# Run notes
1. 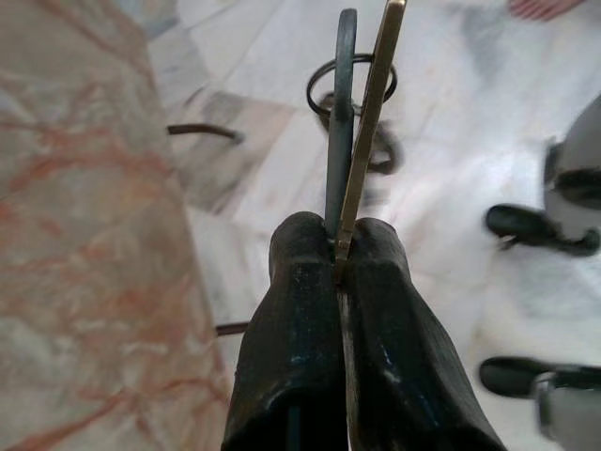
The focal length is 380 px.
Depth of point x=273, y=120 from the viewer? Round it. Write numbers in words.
Ninety-one centimetres.
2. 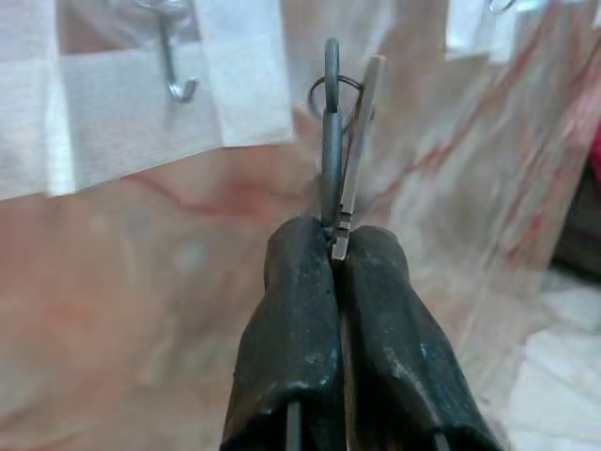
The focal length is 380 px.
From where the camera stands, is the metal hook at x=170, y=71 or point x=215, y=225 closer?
The metal hook at x=170, y=71.
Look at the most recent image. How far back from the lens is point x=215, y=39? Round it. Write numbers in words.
Thirteen centimetres.
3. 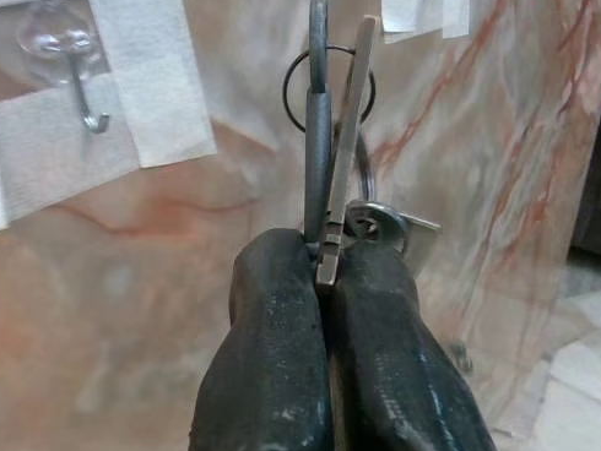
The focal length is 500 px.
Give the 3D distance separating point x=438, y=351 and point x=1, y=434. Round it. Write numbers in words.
Sixteen centimetres.
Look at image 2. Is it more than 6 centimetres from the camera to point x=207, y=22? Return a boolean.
True
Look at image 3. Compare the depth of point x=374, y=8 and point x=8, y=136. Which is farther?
Point x=374, y=8.
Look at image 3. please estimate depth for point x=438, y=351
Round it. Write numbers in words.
Seven centimetres.
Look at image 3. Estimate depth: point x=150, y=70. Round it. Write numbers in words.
Seventeen centimetres.
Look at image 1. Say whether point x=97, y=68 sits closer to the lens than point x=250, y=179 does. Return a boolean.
True
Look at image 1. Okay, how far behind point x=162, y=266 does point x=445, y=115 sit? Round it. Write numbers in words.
Twenty-three centimetres.
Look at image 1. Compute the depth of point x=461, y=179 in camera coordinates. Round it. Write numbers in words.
Seventy-five centimetres.
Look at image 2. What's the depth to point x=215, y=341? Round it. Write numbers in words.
Eighteen centimetres.
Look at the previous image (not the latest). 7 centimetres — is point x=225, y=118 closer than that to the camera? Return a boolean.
False
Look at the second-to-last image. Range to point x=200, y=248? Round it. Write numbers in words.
Fifteen centimetres.
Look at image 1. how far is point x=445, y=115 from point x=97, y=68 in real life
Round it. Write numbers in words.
Sixty-four centimetres.
